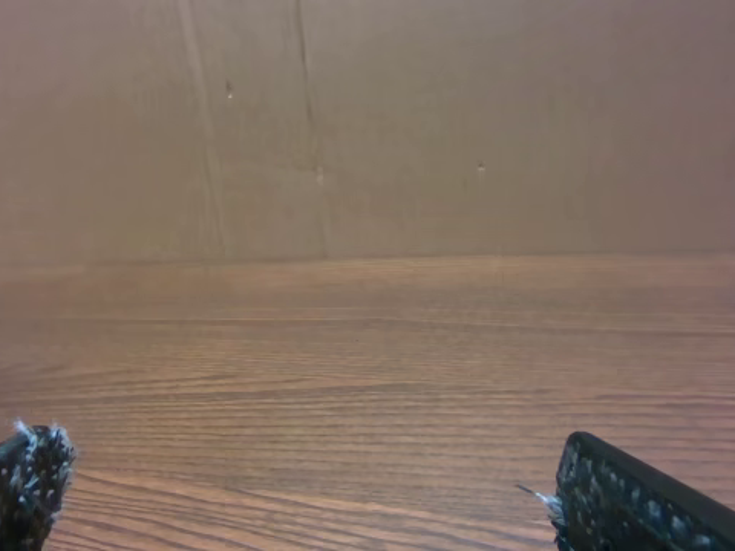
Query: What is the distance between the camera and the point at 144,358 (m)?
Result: 0.474 meters, roughly.
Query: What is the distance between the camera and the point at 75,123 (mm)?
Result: Maybe 634 millimeters.
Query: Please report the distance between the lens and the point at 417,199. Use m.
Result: 0.612 meters or so.
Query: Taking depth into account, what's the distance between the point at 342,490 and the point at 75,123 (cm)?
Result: About 60.1 centimeters apart.
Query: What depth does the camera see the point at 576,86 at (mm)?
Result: About 538 millimeters from the camera.
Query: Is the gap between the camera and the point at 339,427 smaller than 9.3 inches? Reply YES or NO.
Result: NO.
